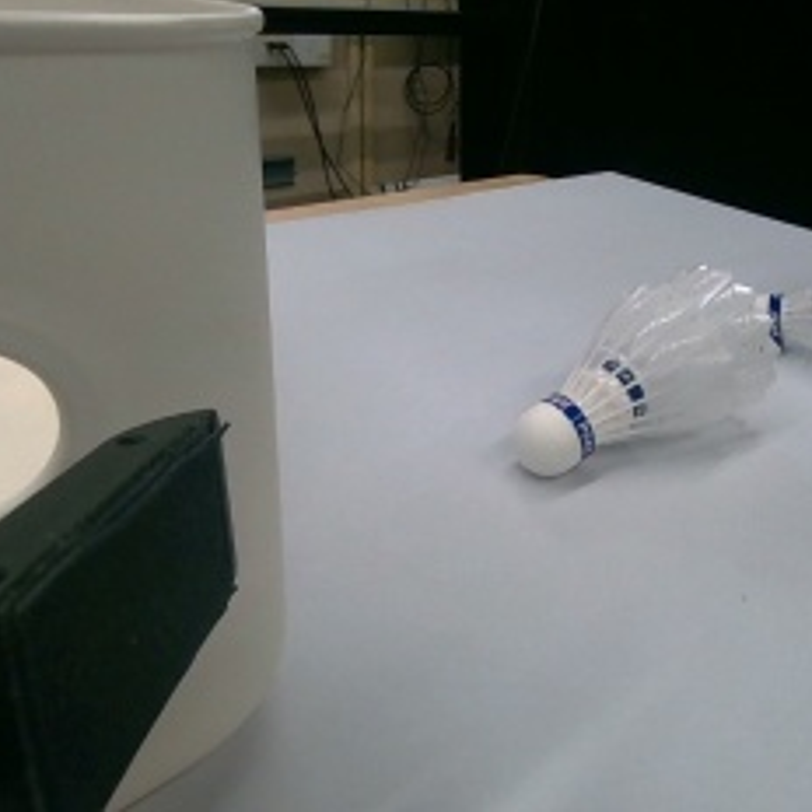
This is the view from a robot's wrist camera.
The true width of the shuttlecock at column 677, row 365 is fifty-one millimetres.
Taking depth into account, the white bin at column 12, row 152 and the shuttlecock at column 677, row 365 are two hundred thirty-two millimetres apart.
The estimated depth of the shuttlecock at column 677, row 365 from the camera is two hundred eighty-four millimetres.
From the lens, the white bin is about eighty-eight millimetres away.
